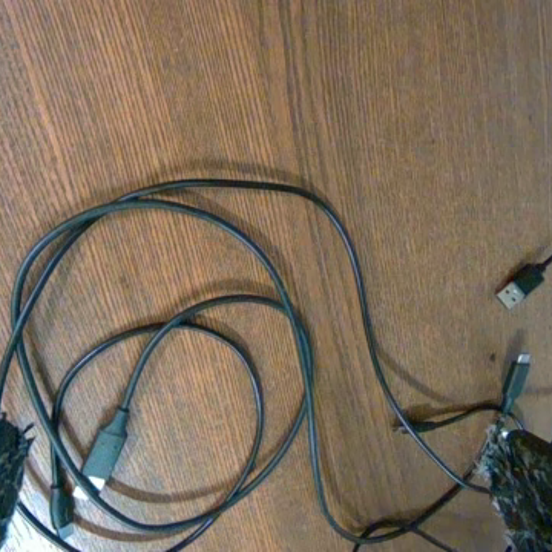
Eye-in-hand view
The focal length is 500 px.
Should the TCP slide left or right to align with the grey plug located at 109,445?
Left.

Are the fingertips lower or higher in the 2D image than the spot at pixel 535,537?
Higher.

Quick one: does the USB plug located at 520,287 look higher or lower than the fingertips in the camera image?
Higher.

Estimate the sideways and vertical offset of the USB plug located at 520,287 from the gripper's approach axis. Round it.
Right 16 cm; down 7 cm.

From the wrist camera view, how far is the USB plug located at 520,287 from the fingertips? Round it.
27 cm.

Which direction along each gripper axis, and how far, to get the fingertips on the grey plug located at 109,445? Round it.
Left 8 cm; down 11 cm; forward 11 cm.

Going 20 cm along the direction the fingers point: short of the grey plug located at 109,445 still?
No.

